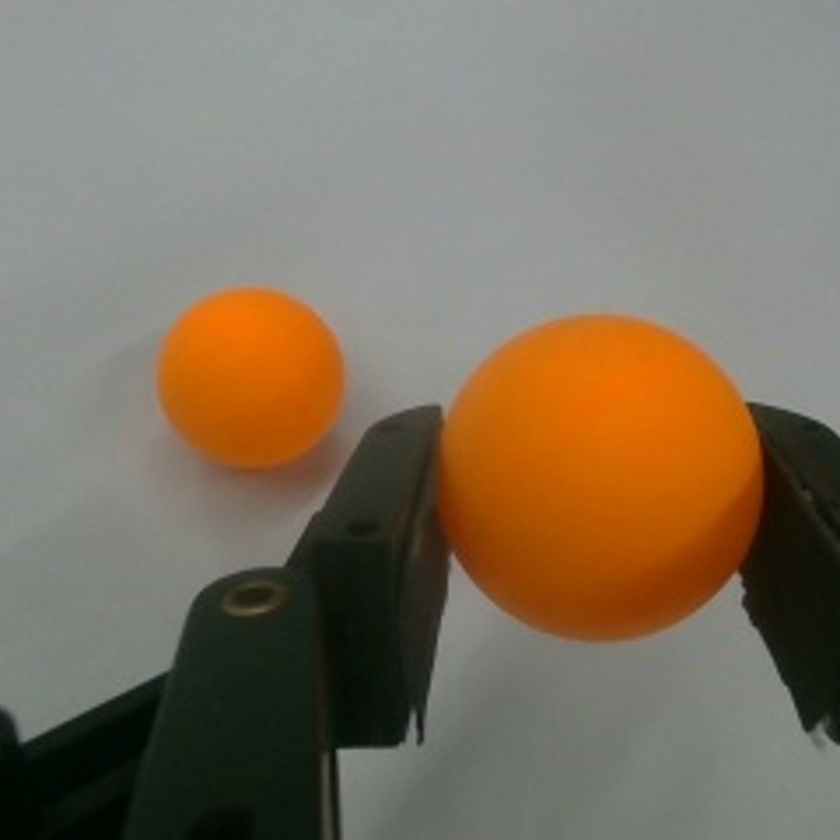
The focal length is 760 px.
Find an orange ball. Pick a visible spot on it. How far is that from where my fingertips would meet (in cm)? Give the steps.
Where the fingertips would meet: at (583, 470), depth ≈ 11.4 cm
Orange ball: at (603, 467), depth ≈ 7.0 cm
Ahead = object depth - fingertip depth = 7.0 - 11.4 = -4.4 cm
Right of the fingertips ≈ -0.2 cm
Down from the fingertips ≈ -0.3 cm
Straight-line distance = √(ahead² + right² + down²) = √((-4.4)² + (-0.2)² + (-0.3)²) = 4.4 cm
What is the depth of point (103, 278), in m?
0.198
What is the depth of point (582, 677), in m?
0.176
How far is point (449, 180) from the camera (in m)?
0.255
